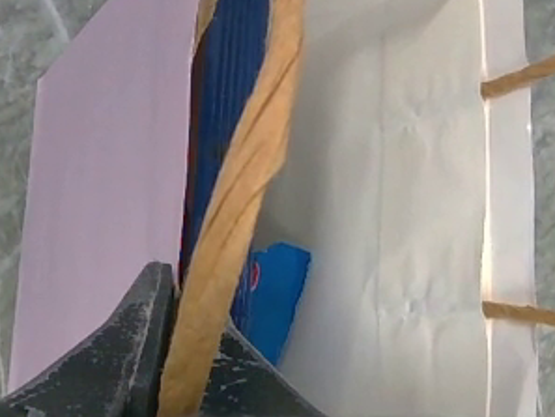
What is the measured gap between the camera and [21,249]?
0.351 metres

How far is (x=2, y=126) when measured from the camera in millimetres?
361

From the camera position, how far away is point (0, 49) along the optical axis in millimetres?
368

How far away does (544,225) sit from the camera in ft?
1.451
